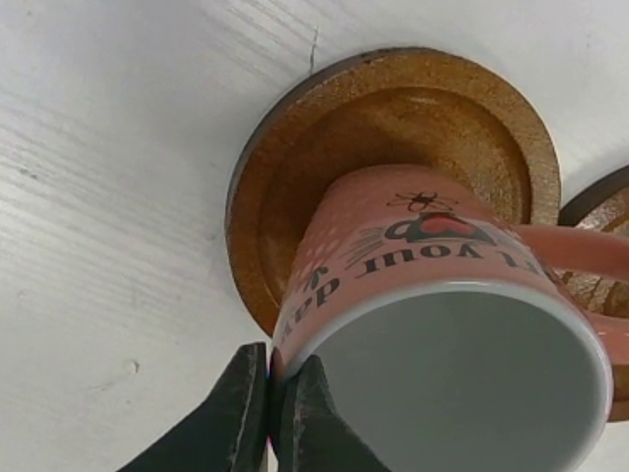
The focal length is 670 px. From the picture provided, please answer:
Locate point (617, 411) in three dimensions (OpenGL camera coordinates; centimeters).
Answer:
(12.4, -7.2, -26.8)

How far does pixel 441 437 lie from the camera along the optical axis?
15.1 cm

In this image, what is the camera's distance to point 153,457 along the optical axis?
8.3cm

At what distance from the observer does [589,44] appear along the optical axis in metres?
0.213

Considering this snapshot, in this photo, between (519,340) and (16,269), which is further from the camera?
(16,269)

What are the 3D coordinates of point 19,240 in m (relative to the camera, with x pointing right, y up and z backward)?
(-0.089, -0.001, -0.200)

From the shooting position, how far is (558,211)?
0.226 meters

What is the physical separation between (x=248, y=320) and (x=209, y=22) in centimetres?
9.6

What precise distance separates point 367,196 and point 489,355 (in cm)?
5.1

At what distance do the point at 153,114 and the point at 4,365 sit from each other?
9.8cm

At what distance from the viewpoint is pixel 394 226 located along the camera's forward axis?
14.1 centimetres

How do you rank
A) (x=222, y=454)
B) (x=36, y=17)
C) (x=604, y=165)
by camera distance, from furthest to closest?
(x=604, y=165), (x=36, y=17), (x=222, y=454)

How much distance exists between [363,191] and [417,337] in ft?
0.137

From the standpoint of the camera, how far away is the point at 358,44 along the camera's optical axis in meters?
0.198

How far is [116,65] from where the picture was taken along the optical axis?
0.610ft

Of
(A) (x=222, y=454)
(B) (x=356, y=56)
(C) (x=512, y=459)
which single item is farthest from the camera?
(B) (x=356, y=56)

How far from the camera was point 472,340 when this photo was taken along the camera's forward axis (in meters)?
0.156

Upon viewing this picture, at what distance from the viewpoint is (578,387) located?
0.132 meters

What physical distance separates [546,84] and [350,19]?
6.8 cm

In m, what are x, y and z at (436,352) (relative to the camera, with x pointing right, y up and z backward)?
(0.029, -0.028, -0.160)

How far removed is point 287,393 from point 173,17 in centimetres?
11.6

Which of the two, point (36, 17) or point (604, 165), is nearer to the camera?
point (36, 17)
